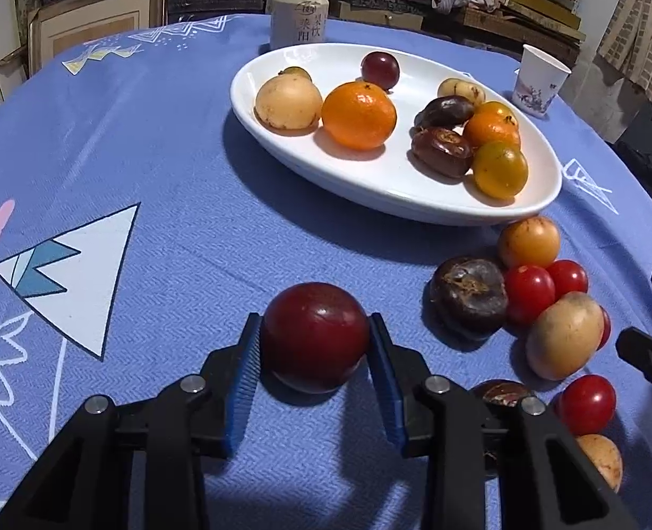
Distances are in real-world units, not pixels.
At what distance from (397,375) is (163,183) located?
170mm

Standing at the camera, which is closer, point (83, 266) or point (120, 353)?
point (120, 353)

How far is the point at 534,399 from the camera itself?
69mm

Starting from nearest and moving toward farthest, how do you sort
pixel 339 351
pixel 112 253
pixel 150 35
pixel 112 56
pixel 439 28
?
pixel 339 351 < pixel 112 253 < pixel 112 56 < pixel 150 35 < pixel 439 28

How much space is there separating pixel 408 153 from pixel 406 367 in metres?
0.167

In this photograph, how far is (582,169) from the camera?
277 mm

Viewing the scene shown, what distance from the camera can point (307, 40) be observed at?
0.301 metres

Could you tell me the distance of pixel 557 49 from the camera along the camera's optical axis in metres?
0.997

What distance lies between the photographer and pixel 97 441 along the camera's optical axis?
5.3 cm

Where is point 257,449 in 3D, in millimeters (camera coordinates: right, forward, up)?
(-24, 105, -68)

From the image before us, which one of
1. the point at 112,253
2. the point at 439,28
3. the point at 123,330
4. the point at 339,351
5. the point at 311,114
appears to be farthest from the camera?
the point at 439,28

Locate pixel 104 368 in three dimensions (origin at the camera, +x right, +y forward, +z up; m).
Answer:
(-0.093, 0.111, -0.046)

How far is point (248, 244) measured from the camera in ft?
0.521

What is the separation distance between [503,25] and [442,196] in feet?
4.515

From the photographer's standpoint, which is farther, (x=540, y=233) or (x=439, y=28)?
(x=439, y=28)

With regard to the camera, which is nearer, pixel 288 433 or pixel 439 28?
pixel 288 433

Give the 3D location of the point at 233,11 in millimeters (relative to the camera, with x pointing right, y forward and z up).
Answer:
(-351, 952, 977)

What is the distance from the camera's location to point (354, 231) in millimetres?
173

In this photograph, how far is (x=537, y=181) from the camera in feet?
0.647

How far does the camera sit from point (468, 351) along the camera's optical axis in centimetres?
13.9

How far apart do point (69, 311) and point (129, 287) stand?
3.6cm

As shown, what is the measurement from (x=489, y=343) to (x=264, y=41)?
1.379ft

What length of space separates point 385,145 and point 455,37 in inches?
53.08
